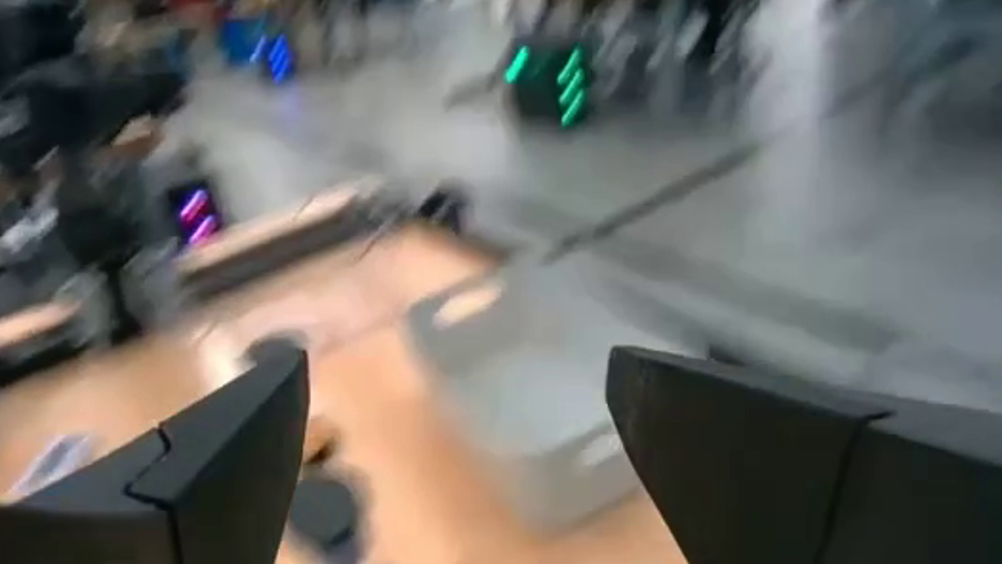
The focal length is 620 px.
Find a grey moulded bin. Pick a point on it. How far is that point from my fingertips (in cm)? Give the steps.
Where the fingertips would meet: at (469, 380), depth ~ 10.9 cm
Grey moulded bin: at (517, 353), depth ~ 54.9 cm
Ahead = object depth - fingertip depth = 54.9 - 10.9 = 44.0 cm
Right of the fingertips ~ 8.5 cm
Down from the fingertips ~ 5.1 cm
Straight-line distance = sqrt(ahead**2 + right**2 + down**2) = sqrt(44.0**2 + 8.5**2 + 5.1**2) = 45.1 cm
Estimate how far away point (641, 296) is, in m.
2.06
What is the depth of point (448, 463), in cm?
45.4
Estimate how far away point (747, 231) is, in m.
2.29
